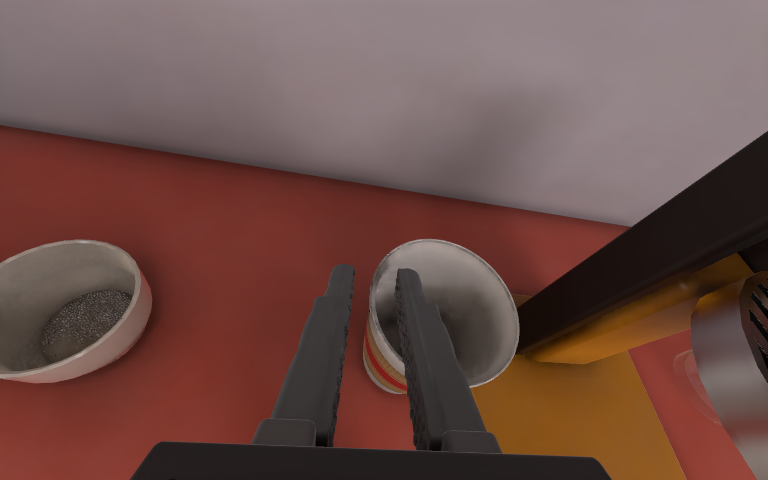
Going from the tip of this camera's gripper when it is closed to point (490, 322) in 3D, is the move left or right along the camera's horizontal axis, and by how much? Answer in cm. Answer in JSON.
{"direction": "right", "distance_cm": 7.5}

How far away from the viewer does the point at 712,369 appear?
12.4cm

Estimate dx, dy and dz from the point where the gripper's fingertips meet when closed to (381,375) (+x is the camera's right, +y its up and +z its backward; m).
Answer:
(0.003, -0.070, -0.040)

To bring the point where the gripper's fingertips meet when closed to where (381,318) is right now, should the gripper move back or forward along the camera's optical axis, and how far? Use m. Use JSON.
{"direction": "forward", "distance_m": 0.094}

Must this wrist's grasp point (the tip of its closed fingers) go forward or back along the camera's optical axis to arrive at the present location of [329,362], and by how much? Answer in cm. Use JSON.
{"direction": "back", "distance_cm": 7.6}

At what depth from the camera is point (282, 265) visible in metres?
0.290

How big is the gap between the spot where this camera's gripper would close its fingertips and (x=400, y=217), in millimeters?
199

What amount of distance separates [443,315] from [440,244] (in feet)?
0.235

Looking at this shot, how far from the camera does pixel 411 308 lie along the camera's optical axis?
12.5 centimetres

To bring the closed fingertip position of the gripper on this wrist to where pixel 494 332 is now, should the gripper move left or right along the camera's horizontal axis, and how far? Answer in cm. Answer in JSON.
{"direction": "right", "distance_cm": 7.5}

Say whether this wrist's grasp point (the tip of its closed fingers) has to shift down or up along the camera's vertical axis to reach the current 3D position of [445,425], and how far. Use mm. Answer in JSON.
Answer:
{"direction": "down", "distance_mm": 22}

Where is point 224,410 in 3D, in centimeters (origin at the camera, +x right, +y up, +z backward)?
(-11.3, -12.0, -21.6)

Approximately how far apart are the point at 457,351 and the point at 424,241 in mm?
91

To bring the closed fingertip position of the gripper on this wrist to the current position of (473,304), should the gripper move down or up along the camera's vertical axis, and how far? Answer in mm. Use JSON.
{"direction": "down", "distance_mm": 24}

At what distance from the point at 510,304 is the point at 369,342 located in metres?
0.091

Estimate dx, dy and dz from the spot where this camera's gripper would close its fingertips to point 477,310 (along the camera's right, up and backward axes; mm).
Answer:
(70, -27, -46)

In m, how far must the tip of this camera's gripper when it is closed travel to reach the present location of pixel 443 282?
0.079

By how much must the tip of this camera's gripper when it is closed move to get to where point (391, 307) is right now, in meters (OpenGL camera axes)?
(0.011, -0.034, -0.088)

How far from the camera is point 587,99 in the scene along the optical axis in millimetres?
293

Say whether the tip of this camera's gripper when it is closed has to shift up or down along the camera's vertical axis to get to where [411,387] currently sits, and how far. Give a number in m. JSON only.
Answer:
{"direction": "down", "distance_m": 0.024}
